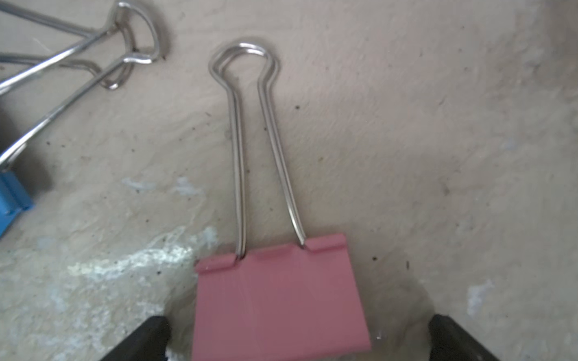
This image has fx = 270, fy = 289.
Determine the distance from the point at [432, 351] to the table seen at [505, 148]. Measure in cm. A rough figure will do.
7 cm
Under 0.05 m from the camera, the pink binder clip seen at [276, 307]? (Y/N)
N
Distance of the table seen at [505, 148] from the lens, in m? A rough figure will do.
0.09 m
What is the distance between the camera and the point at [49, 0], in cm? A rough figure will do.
10 cm
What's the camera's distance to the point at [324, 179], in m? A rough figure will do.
0.10 m
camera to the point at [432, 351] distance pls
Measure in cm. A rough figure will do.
9 cm
